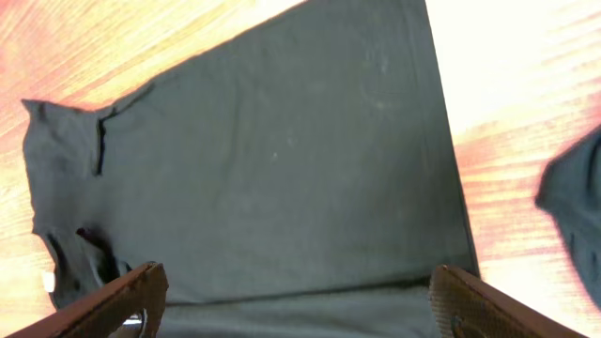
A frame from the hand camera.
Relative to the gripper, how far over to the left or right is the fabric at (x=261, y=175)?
It's 4.0 centimetres left.
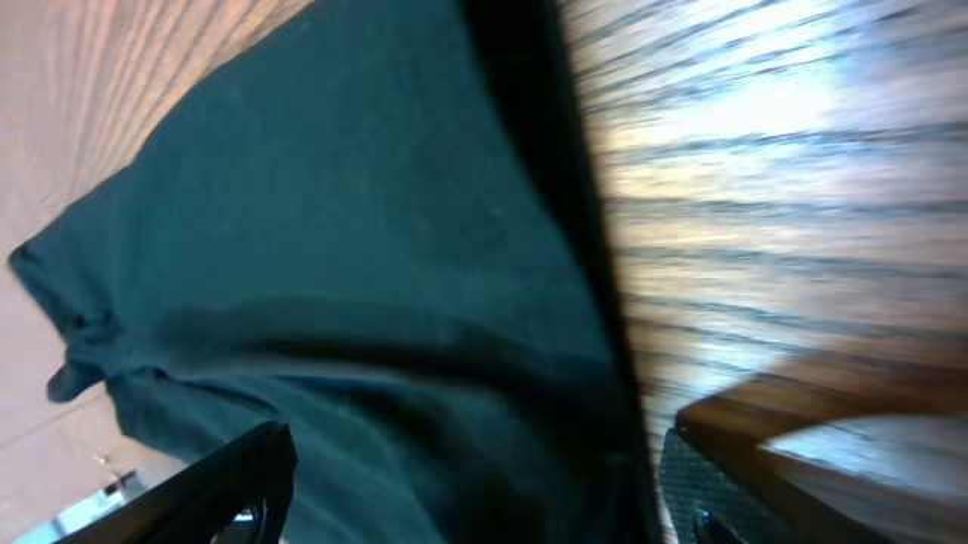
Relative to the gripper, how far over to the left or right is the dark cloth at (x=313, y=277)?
It's 5.5 centimetres left.
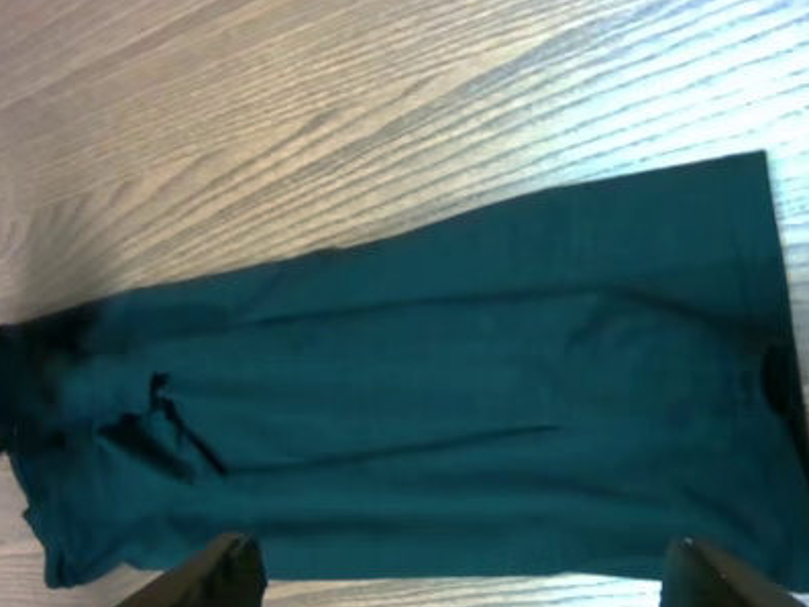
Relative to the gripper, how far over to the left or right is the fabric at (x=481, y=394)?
It's 1.1 centimetres right.
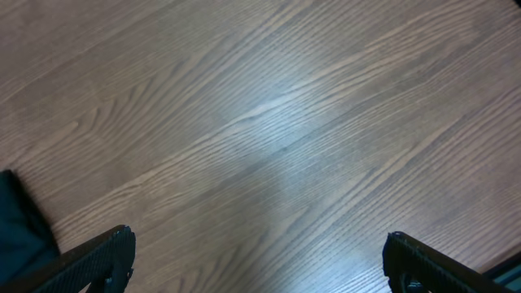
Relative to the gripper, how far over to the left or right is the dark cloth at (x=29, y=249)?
It's 31.1 centimetres left.
